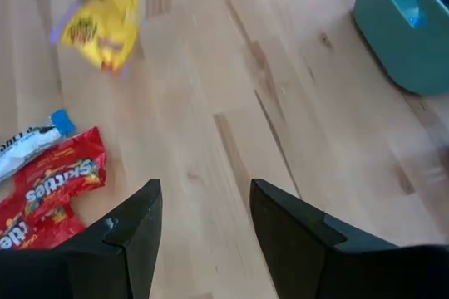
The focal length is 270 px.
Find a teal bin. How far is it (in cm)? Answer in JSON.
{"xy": [406, 26], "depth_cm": 19.9}
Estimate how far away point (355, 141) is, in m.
0.23
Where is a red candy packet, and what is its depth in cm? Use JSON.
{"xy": [66, 173], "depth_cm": 21.5}
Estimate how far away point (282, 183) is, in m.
0.22
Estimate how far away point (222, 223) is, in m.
0.21
